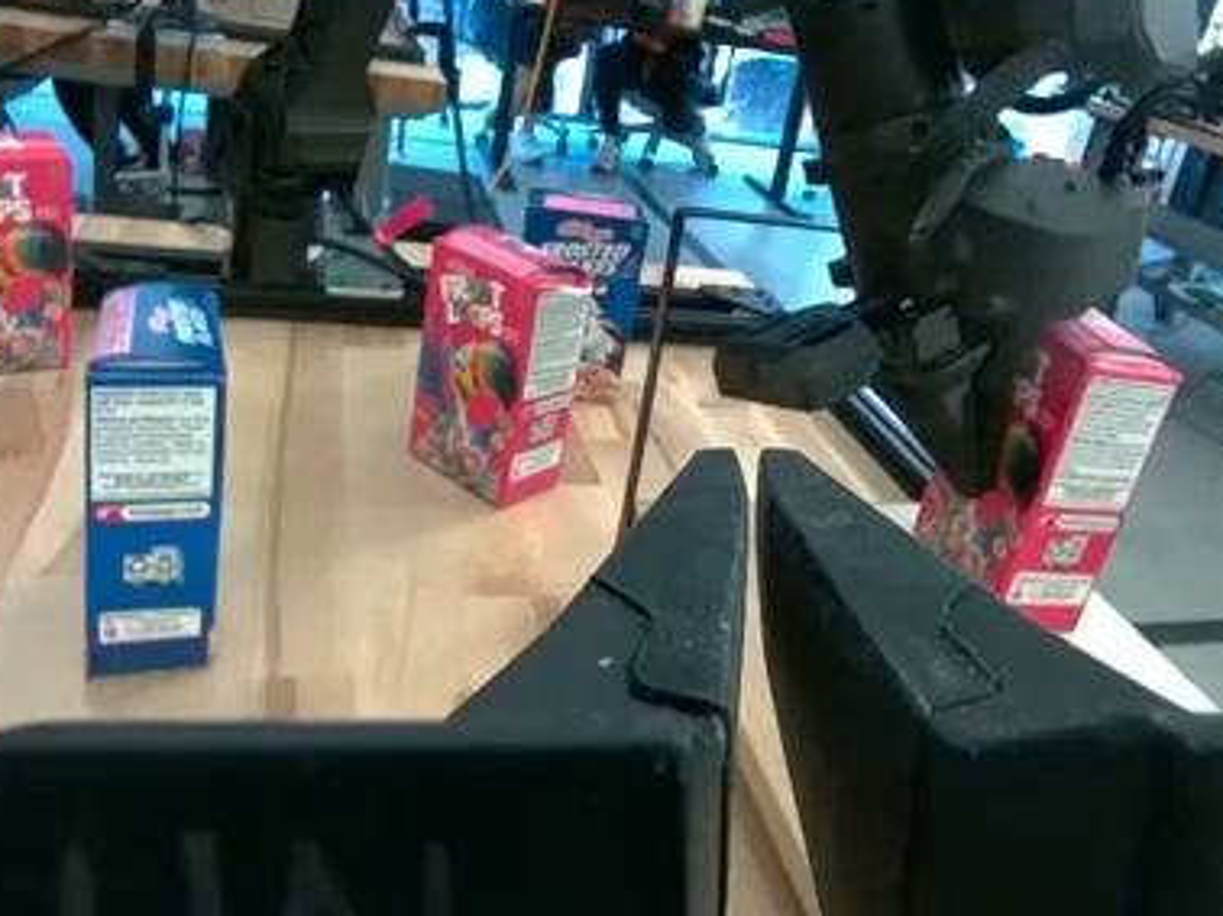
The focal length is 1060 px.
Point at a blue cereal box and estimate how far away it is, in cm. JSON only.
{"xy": [153, 370], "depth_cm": 33.7}
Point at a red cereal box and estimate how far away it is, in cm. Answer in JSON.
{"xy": [506, 299], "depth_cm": 50.2}
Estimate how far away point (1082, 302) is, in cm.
36.5
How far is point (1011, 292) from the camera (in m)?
0.36
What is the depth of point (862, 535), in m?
0.08
